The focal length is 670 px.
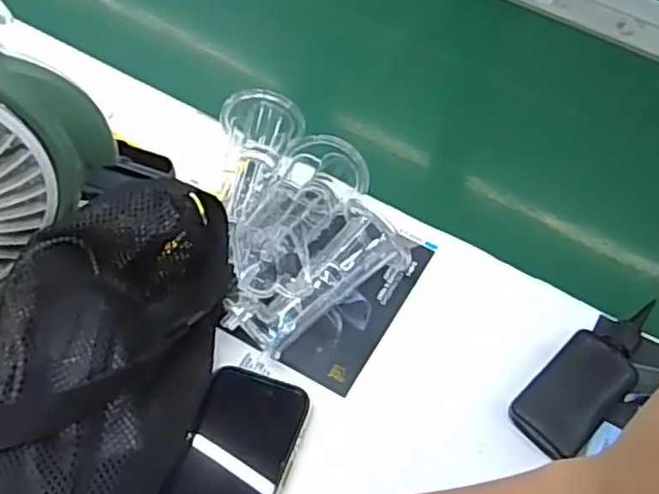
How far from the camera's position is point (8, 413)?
41.1 centimetres

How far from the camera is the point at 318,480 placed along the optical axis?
17.94 inches

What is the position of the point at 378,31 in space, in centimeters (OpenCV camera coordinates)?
(6.8, -28.6, 90.8)

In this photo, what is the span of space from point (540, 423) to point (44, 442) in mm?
310

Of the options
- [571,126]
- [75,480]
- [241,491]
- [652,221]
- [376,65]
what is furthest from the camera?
[376,65]

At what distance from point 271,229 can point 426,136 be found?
0.482 meters

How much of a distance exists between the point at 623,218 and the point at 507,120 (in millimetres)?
205

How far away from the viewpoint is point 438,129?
0.900 metres

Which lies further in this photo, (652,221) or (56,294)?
(652,221)

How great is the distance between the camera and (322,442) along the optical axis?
0.470m

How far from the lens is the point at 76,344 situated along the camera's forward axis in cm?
46.2

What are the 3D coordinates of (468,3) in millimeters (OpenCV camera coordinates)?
(171, -297, 822)

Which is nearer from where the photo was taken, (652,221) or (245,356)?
(245,356)

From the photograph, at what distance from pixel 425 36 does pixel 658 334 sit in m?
0.534

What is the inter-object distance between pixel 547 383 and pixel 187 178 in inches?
13.36

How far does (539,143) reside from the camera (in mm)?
790

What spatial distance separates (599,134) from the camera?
716 millimetres

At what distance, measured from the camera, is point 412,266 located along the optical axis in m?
0.536

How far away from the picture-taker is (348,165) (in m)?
0.538

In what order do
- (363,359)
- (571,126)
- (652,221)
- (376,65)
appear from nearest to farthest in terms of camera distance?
(363,359) < (652,221) < (571,126) < (376,65)

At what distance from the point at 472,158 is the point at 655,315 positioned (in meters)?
0.425

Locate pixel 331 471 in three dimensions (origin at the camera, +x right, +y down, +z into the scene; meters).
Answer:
(0.002, 0.155, 0.461)

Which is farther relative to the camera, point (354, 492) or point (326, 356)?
point (326, 356)
